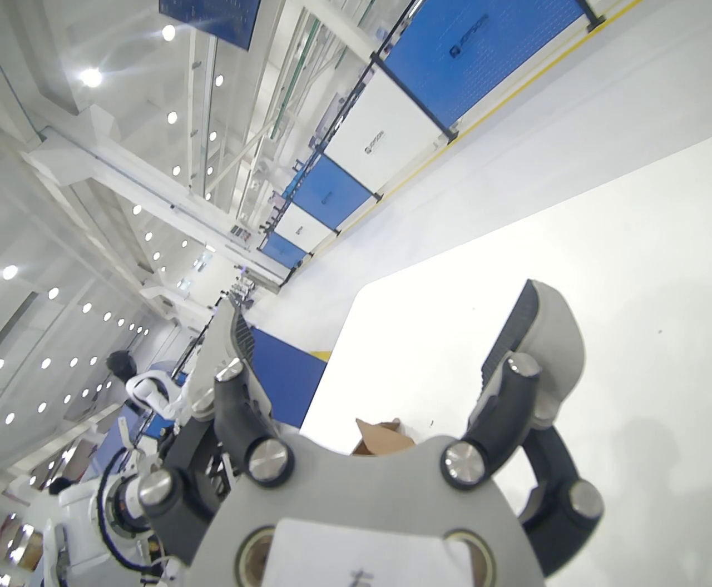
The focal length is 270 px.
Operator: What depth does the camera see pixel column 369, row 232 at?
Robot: about 3.629 metres
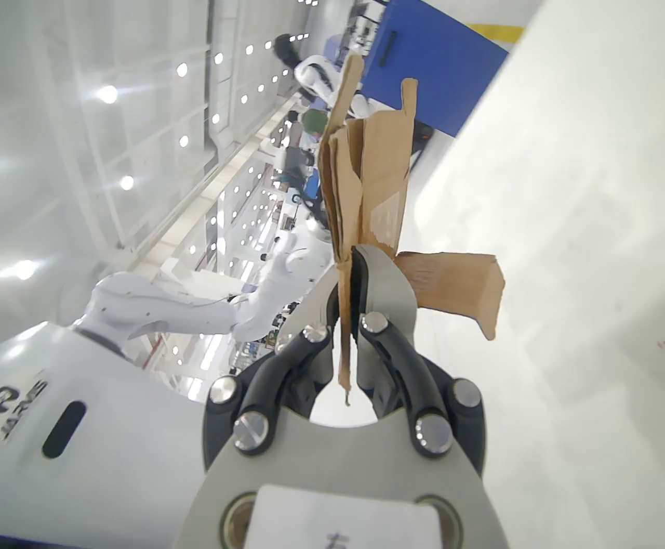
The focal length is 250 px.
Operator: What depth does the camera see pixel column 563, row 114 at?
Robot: about 0.281 metres
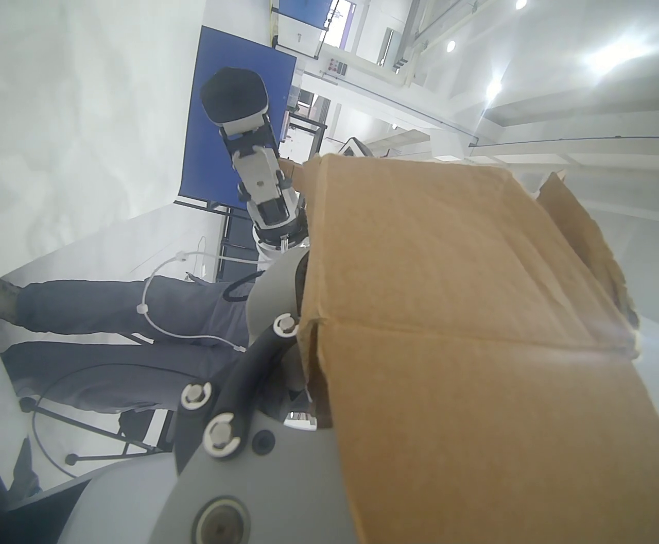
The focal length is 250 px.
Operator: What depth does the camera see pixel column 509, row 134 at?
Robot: about 4.528 metres
